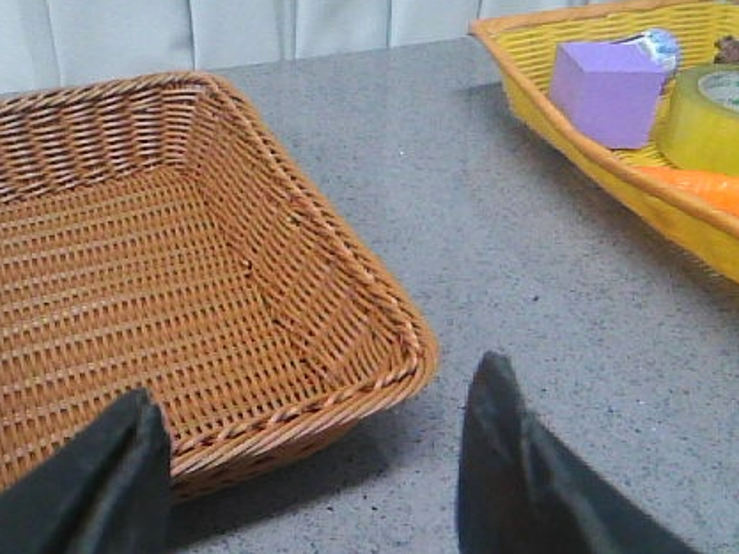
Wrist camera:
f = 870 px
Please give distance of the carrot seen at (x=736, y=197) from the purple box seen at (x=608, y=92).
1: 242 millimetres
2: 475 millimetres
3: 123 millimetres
3
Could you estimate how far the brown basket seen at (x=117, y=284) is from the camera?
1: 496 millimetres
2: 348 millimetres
1
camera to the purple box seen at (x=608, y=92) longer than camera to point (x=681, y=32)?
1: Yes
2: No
2
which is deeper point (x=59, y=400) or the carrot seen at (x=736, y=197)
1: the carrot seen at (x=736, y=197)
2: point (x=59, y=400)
1
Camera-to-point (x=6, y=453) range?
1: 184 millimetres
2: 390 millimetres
2
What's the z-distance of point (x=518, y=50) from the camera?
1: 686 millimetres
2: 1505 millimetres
1
